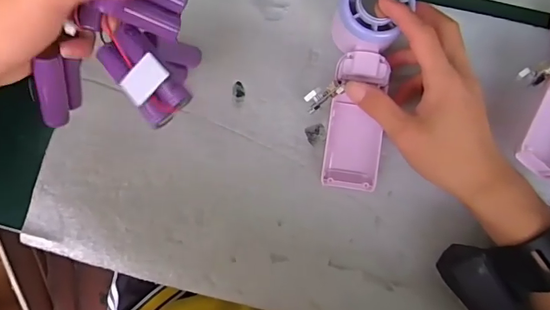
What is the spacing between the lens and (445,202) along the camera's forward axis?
1.108 ft

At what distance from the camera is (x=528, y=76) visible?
328mm

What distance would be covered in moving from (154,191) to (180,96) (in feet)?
0.336

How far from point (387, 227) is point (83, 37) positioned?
26.3 cm

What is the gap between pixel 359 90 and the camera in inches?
12.45

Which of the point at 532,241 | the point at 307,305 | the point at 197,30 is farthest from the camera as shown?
the point at 197,30

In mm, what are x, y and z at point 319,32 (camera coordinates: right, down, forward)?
(38, -107, 365)

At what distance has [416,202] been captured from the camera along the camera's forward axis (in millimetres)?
341

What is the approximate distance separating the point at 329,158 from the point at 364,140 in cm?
3.2

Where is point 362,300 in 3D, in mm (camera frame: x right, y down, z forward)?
(67, 112, 335)

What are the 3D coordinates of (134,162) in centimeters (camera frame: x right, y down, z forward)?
(-11.6, 0.5, 34.9)

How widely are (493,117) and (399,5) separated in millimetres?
124

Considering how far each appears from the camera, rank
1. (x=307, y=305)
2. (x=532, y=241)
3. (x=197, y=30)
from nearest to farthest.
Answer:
(x=532, y=241)
(x=307, y=305)
(x=197, y=30)

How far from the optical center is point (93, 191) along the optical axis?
1.145 ft

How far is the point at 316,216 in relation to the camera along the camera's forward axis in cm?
34.5

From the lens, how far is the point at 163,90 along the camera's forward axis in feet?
0.909

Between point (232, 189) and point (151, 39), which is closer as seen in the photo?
point (151, 39)

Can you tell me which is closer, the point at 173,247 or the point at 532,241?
the point at 532,241

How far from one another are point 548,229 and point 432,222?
7.7 cm

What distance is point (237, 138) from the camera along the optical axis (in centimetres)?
35.1

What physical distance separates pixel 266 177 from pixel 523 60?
23.7 centimetres

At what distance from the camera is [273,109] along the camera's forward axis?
14.09 inches
